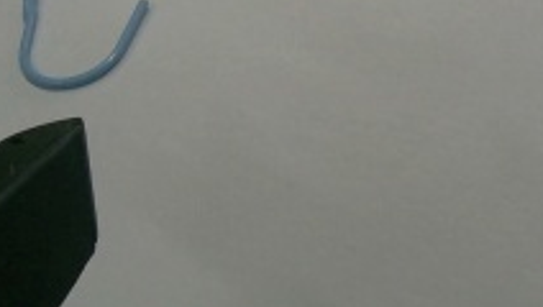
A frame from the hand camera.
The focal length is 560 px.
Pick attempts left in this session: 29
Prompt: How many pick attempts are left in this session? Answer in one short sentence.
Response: There are 29 pick attempts left in this session.

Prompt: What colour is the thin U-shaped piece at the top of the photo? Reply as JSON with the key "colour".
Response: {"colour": "blue"}

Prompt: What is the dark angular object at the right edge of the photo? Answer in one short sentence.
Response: The dark angular object is at the left edge, not the right, and it's not clear what it is.

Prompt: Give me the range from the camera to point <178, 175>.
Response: Along the camera's viewing axis, point <178, 175> is 21.1 centimetres out.

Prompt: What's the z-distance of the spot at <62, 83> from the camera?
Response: In camera coordinates, the spot at <62, 83> has a depth of 23.9 centimetres.

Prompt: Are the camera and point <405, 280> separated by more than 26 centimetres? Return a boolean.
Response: false

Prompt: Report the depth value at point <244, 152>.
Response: Point <244, 152> lies at roughly 21.2 centimetres from the camera.

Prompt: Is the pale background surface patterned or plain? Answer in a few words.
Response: Plain, with no pattern

